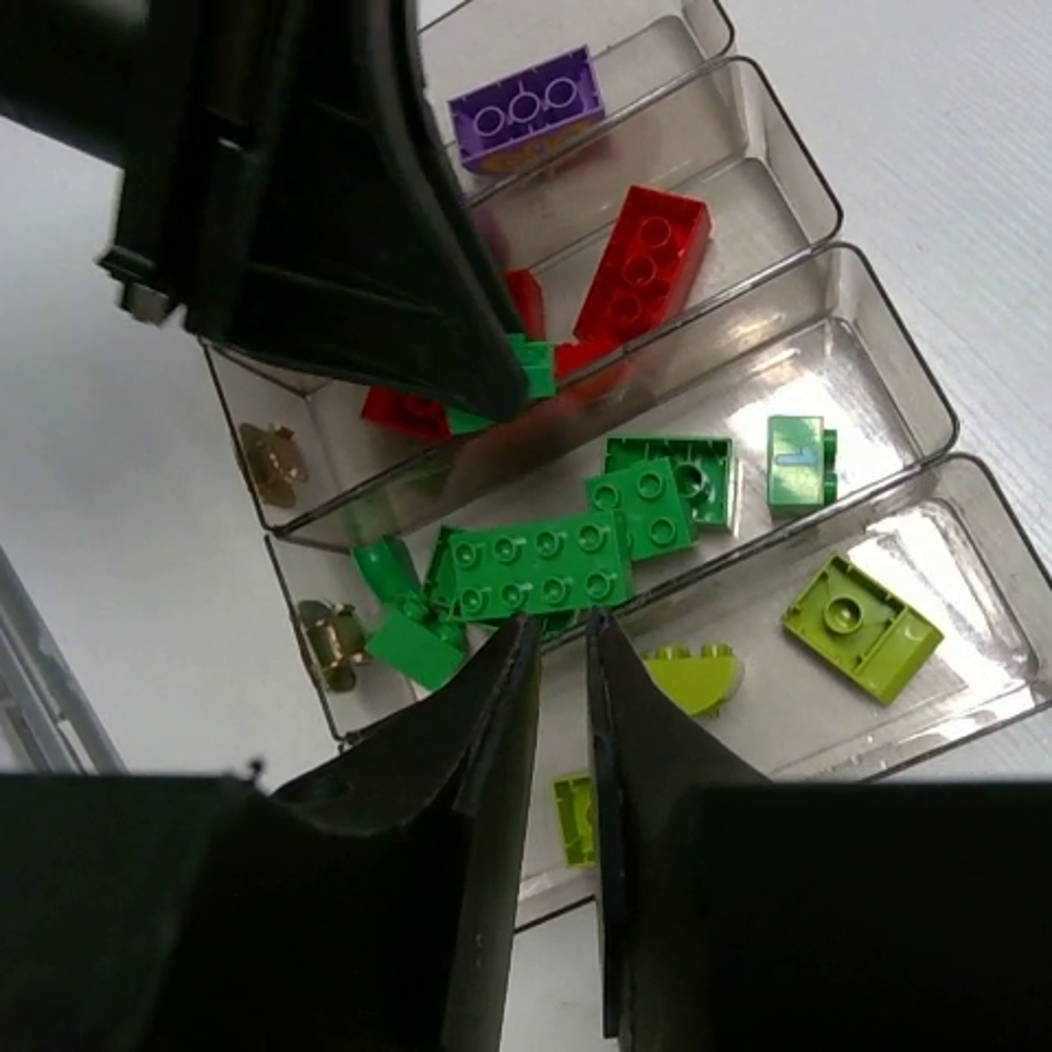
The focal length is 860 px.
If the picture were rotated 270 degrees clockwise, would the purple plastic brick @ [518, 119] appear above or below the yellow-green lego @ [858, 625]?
Below.
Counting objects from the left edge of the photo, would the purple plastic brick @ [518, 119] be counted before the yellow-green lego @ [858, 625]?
Yes.
